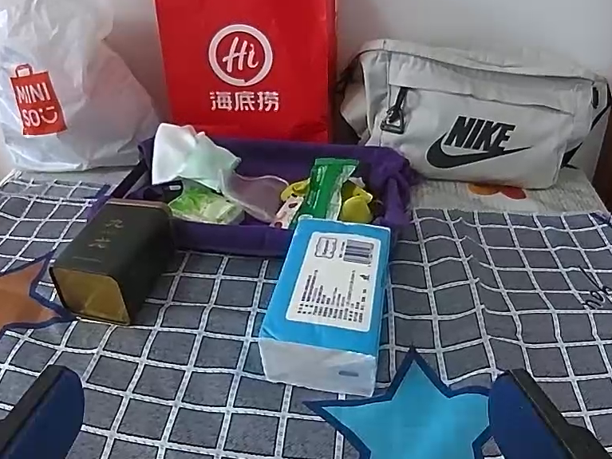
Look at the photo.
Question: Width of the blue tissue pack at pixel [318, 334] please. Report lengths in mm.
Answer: 88 mm.

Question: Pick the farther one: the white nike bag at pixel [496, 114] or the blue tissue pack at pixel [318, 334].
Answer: The white nike bag.

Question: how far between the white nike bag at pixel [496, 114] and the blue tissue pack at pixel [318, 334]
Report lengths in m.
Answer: 0.411 m.

